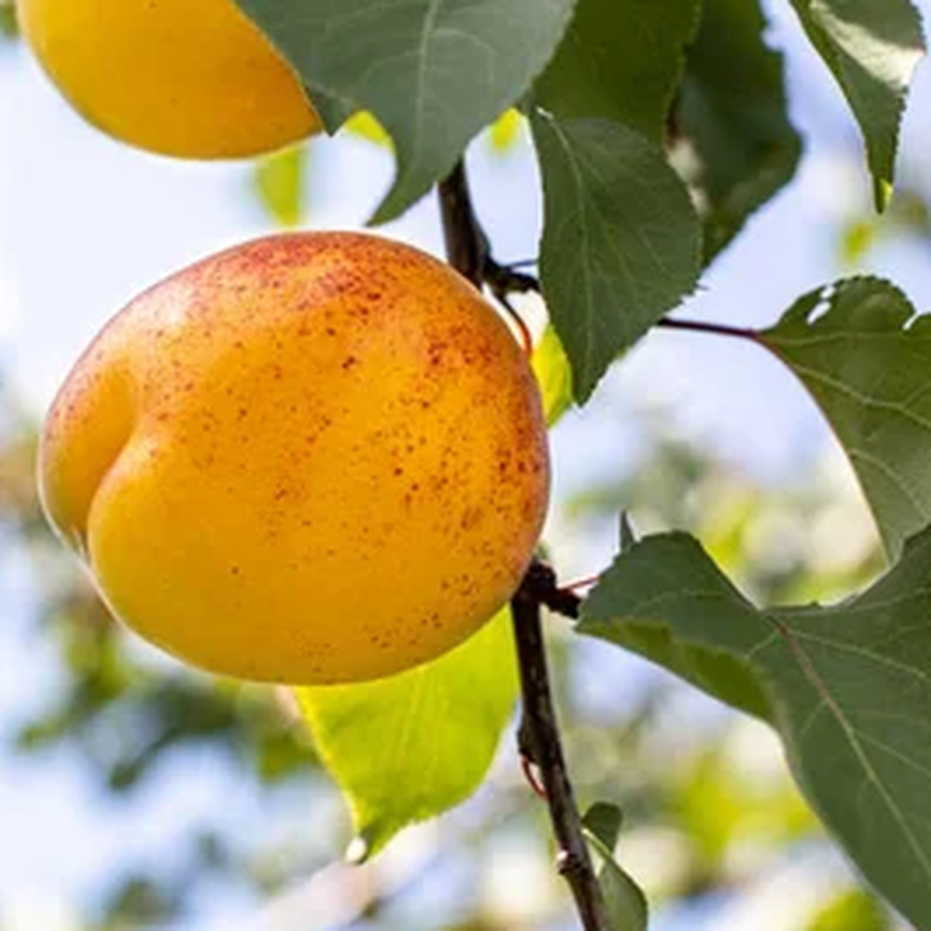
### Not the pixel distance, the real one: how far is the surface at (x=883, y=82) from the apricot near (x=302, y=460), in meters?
0.069 meters.

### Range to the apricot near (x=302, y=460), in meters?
0.330 meters.

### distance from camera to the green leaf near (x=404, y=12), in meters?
0.293 meters.

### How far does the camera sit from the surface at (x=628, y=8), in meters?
0.356 meters.

